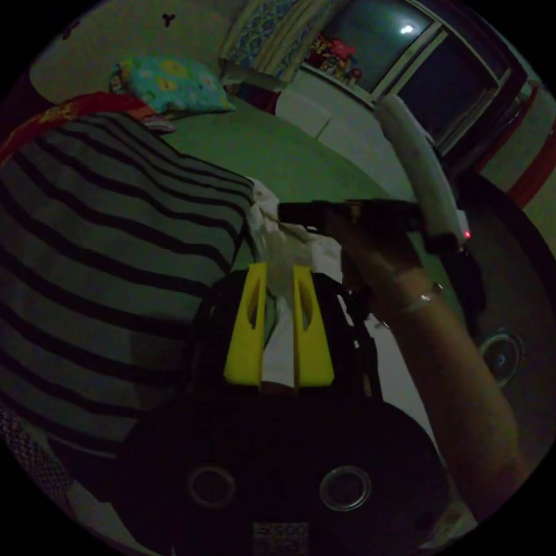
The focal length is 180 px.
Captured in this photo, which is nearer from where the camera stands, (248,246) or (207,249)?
(207,249)

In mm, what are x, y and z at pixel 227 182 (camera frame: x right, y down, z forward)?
(-114, -212, 368)

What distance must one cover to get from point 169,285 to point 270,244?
30.2cm

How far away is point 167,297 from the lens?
0.643ft

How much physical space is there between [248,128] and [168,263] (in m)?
1.227

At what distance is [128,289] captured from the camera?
175mm

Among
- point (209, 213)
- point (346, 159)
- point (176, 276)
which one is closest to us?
point (176, 276)

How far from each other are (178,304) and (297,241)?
39.2cm

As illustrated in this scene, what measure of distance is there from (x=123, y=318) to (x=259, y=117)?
1847 mm

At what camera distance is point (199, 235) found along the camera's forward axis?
0.824 feet

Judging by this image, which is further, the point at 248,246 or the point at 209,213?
the point at 248,246

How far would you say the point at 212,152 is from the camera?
2.090ft

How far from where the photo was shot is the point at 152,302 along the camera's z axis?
0.607ft

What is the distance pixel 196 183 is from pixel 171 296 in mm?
245

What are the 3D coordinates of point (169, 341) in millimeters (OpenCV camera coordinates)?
(-123, 71, 178)

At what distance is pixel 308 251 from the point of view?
1.725 feet

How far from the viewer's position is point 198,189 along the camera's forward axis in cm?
30.7

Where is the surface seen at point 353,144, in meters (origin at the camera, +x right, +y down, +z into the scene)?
(0.865, -1.548, 1.668)

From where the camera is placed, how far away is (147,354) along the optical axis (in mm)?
160

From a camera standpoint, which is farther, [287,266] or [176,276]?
[287,266]

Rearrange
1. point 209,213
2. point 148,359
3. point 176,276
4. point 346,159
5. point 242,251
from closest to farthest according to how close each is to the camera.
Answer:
point 148,359, point 176,276, point 209,213, point 242,251, point 346,159

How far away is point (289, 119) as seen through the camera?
1.576m

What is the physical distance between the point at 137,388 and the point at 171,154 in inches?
17.63
